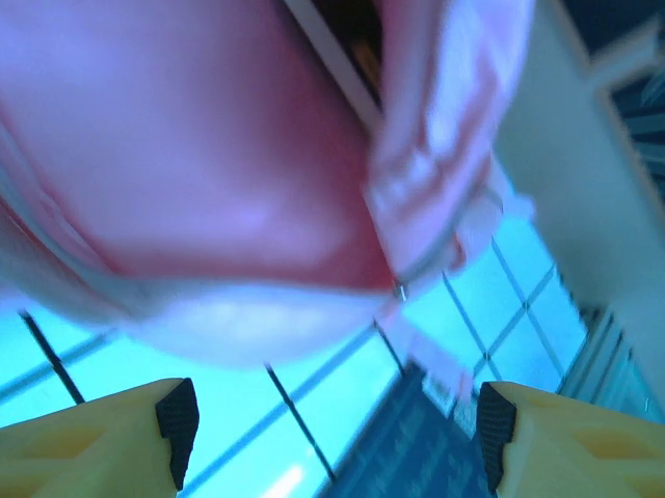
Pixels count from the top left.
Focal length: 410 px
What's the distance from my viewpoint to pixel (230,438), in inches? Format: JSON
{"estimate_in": 10.0}
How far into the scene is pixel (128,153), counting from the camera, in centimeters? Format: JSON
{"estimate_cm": 24.5}
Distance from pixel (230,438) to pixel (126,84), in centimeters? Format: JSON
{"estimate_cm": 22.6}
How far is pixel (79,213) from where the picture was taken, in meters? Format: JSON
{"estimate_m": 0.227}
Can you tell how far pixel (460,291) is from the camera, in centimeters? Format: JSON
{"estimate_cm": 41.2}
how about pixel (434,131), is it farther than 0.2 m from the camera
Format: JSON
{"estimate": false}
